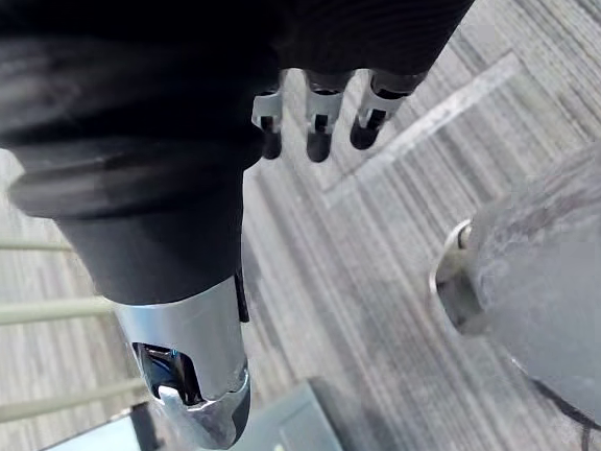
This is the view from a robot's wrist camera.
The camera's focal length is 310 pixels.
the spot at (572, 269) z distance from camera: 4 inches
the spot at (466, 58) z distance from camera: 18 inches
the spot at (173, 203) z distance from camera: 2 inches
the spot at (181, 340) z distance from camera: 3 inches
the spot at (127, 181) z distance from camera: 2 inches
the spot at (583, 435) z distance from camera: 14 inches
